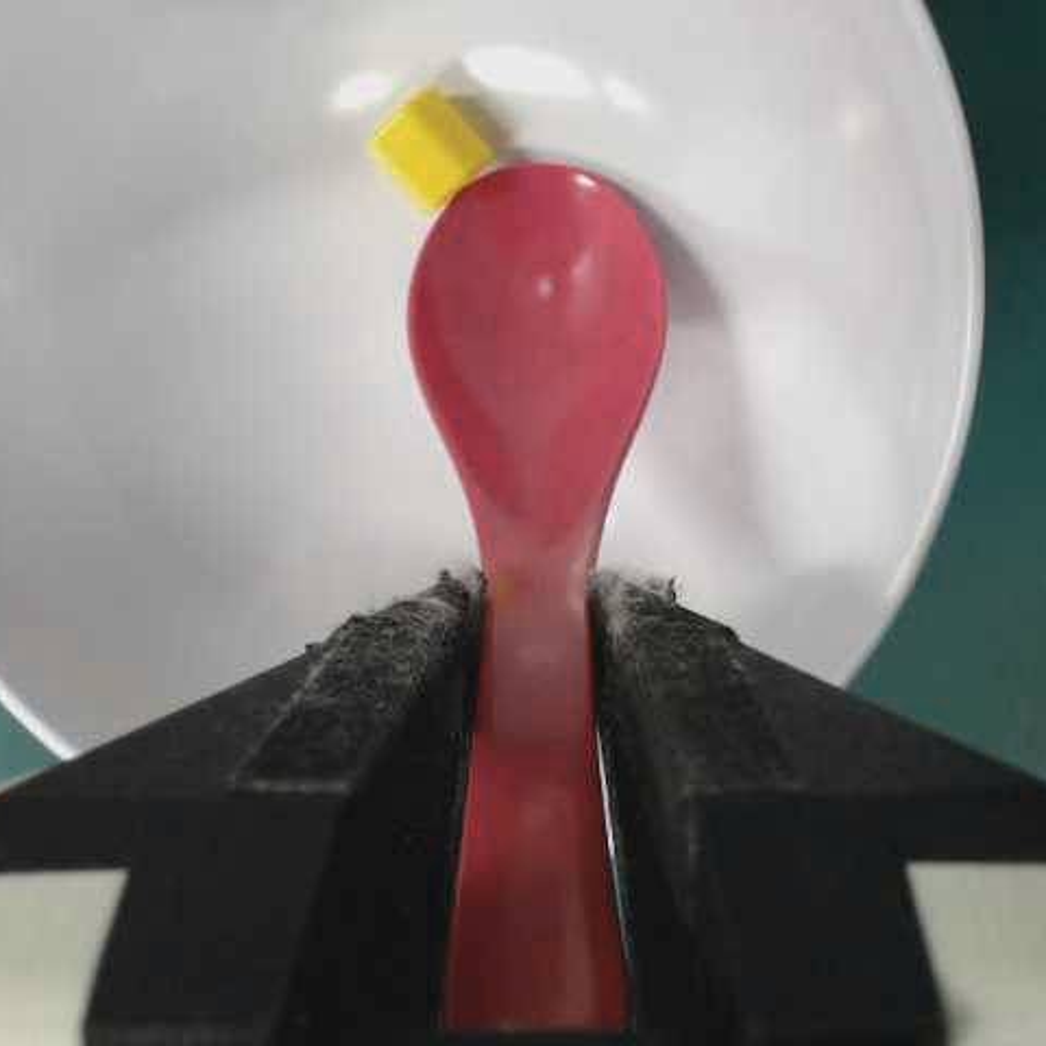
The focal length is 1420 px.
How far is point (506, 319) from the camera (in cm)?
19.4
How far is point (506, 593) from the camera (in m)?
0.168
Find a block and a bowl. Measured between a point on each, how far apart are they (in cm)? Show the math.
Block: pixel (432, 147), depth ≈ 21.1 cm
Bowl: pixel (134, 393), depth ≈ 22.3 cm
Gap in the image plane ≈ 6.0 cm
Depth gap = 22.3 - 21.1 = 1.2 cm
Straight-line distance = √(gap in the image plane² + depth gap²) = √(6.0² + 1.2²) = 6.1 cm
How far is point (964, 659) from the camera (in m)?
0.234
